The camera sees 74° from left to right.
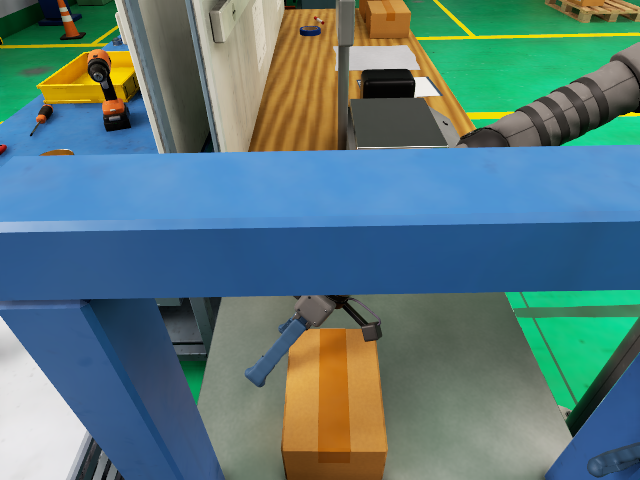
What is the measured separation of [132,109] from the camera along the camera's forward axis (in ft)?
5.005

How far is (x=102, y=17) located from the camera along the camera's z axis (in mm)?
6361

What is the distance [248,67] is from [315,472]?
112.2 cm

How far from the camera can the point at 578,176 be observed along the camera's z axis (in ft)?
0.812

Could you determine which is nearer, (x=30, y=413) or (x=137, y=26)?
(x=30, y=413)

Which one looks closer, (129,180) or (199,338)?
(129,180)

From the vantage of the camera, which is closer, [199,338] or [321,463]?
[321,463]

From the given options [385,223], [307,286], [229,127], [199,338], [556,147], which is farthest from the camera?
[199,338]

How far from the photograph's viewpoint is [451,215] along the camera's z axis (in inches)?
8.72

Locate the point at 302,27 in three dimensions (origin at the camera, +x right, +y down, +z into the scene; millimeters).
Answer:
(-94, -1144, 2283)

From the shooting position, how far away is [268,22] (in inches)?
72.12

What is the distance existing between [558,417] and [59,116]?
5.542 feet

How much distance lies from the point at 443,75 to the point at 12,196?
4.466 metres

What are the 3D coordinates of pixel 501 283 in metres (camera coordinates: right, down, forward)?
(0.107, 0.026, 0.249)

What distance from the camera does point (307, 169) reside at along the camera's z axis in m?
0.259

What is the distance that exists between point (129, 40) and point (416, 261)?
0.827m

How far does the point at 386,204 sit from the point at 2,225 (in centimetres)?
20.3

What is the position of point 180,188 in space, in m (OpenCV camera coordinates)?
(-0.081, -0.030, 0.245)

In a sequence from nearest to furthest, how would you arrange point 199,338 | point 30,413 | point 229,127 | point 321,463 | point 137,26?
1. point 321,463
2. point 30,413
3. point 137,26
4. point 229,127
5. point 199,338

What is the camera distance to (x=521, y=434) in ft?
2.173

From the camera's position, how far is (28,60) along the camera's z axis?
4.779 metres

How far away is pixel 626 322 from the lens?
180.1cm

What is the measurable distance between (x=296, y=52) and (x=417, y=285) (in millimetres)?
2004
